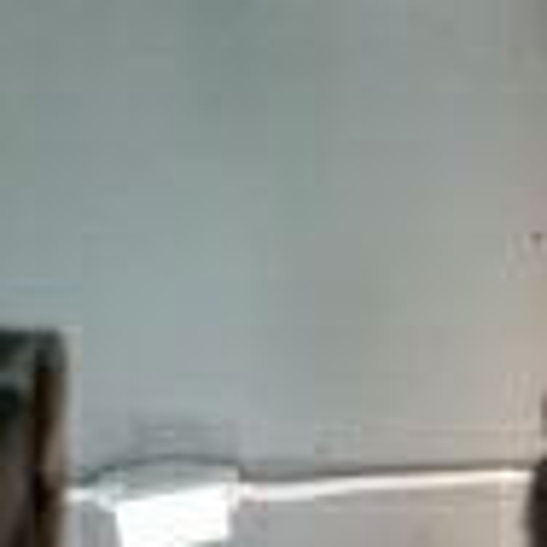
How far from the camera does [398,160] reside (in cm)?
29.9

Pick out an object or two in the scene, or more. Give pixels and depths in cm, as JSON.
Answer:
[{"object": "bench", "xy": [247, 125], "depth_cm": 29.4}]

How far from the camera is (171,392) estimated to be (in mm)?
347

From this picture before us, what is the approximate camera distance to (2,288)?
0.325m

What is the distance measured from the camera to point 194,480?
0.352 metres

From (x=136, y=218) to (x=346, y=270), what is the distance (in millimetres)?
77

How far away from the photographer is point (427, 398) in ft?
1.136

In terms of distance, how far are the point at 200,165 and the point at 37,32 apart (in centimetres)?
6.6

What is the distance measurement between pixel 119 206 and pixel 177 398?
8.5 cm

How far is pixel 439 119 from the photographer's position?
0.292 meters

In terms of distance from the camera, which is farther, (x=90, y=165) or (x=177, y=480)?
(x=177, y=480)

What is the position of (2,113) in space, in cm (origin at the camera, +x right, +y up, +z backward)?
(-8.9, 5.3, -29.3)

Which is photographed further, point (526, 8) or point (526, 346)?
point (526, 346)

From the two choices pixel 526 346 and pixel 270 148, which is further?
pixel 526 346

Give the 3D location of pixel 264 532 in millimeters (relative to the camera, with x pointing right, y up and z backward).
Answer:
(-4, -113, -384)

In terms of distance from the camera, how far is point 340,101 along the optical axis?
0.290m

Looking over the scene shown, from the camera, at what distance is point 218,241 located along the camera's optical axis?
315 mm
